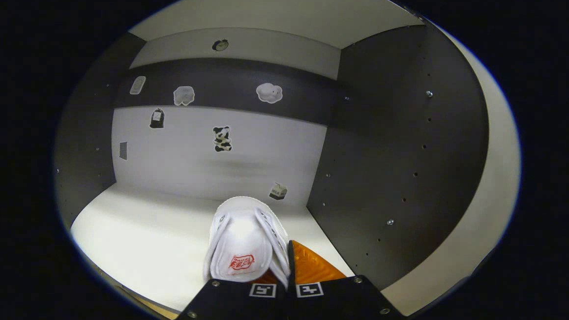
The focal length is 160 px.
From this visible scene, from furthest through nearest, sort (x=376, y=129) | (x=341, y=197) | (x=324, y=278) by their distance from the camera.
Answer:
(x=341, y=197)
(x=376, y=129)
(x=324, y=278)

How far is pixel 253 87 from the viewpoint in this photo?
260 mm

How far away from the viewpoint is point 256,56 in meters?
0.24

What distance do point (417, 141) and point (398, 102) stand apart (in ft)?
0.21

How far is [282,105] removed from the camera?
0.28 metres

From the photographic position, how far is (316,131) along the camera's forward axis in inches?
12.46

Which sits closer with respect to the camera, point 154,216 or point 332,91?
point 154,216

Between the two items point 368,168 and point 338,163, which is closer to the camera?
point 368,168

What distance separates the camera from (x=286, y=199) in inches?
13.93

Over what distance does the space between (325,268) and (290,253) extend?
0.107 feet

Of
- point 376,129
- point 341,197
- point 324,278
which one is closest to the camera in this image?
point 324,278

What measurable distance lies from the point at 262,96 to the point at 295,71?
9.0 centimetres

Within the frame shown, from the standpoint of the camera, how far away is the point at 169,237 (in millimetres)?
169

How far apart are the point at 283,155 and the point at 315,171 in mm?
86

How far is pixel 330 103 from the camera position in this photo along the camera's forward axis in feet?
0.99

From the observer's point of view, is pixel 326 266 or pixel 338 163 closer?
pixel 326 266

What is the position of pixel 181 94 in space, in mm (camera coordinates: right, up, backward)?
(-196, 146, -230)

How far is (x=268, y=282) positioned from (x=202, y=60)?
0.38 m

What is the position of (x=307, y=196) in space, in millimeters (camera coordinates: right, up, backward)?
(55, -98, -363)

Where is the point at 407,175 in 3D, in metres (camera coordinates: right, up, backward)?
(0.132, -0.017, -0.130)

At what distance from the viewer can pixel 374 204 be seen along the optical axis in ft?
0.56

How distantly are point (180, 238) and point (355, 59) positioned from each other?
47.1cm

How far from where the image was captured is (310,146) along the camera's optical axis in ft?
1.06
